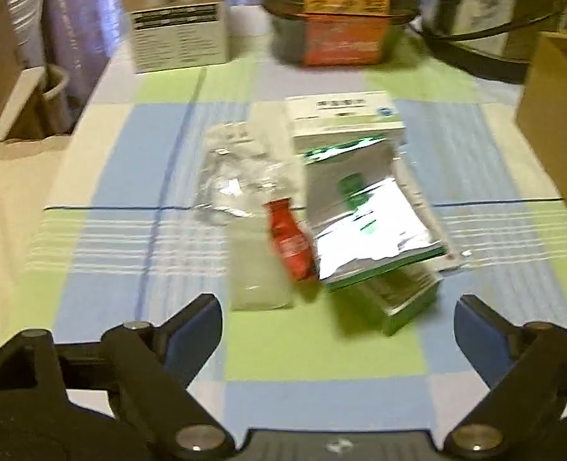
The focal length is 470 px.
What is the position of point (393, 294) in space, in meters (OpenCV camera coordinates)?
(0.080, 0.047, 0.340)

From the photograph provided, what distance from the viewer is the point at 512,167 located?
473 mm

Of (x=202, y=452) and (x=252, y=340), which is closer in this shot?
(x=202, y=452)

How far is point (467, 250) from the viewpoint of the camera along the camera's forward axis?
0.40m

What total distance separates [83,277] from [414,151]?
14.02 inches

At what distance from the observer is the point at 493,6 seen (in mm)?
526

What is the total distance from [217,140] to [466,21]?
376 millimetres

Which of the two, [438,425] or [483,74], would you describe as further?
[483,74]

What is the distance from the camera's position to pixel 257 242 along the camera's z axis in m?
0.41

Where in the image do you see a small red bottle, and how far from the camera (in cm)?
(289, 237), 35.9 cm

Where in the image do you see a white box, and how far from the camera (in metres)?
(343, 113), 0.495 metres

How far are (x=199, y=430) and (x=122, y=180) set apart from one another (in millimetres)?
435

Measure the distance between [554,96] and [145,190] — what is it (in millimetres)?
435

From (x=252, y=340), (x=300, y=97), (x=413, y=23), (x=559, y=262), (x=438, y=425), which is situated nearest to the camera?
(x=438, y=425)

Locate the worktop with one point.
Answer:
(134, 164)

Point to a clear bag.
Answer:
(238, 176)

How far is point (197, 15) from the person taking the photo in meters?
0.54

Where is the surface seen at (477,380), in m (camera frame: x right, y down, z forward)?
(0.141, 0.115, 0.320)

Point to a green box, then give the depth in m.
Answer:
(403,300), 0.335 m

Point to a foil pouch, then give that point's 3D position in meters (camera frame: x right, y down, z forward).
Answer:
[368, 208], at (0.058, -0.015, 0.318)

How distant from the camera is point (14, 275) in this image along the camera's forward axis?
0.71 meters

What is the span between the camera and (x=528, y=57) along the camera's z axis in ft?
1.82

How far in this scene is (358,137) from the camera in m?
0.48
